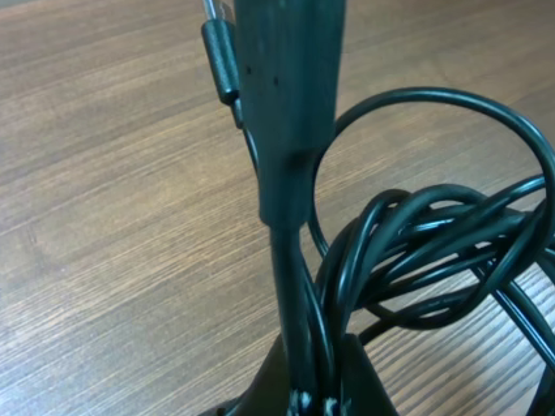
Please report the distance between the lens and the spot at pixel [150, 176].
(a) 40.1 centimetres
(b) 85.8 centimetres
a
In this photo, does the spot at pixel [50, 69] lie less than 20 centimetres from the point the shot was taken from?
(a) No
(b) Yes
a
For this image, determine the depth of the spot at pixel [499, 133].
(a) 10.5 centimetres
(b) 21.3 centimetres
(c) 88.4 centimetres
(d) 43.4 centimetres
d
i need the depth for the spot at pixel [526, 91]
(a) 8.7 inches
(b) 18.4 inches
b
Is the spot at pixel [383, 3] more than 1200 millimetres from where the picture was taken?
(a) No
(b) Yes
a
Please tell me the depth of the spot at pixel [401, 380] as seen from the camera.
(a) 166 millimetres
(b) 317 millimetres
b
